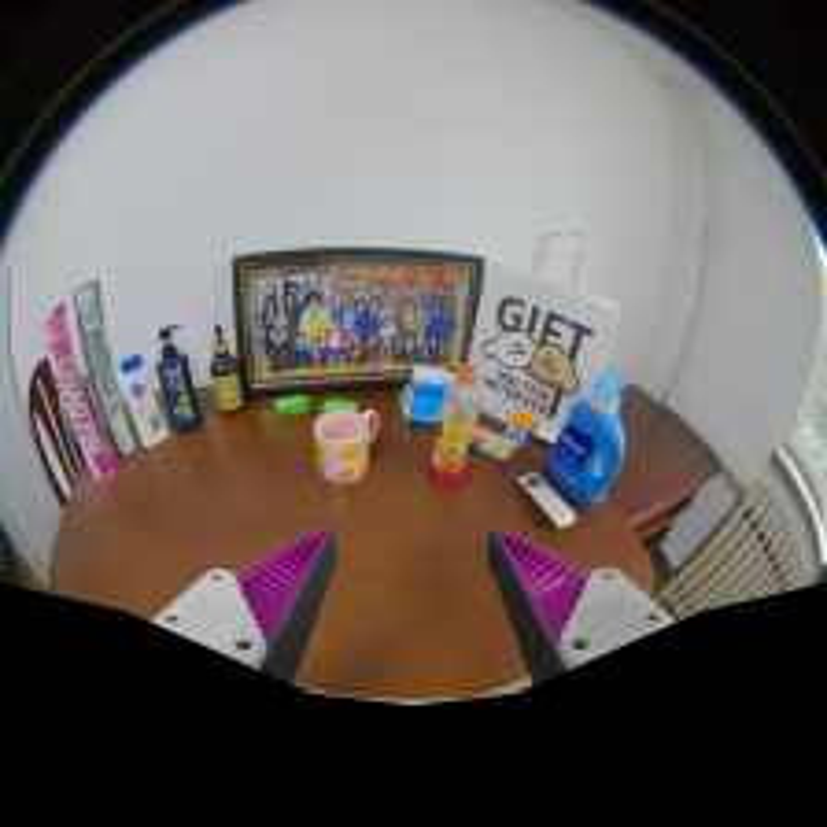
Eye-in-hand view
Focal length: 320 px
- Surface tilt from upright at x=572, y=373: 2°
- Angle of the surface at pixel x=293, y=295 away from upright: 10°
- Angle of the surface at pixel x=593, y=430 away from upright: 8°
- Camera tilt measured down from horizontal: 33°
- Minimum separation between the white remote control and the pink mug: 27 cm
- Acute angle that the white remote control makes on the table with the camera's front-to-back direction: 26°
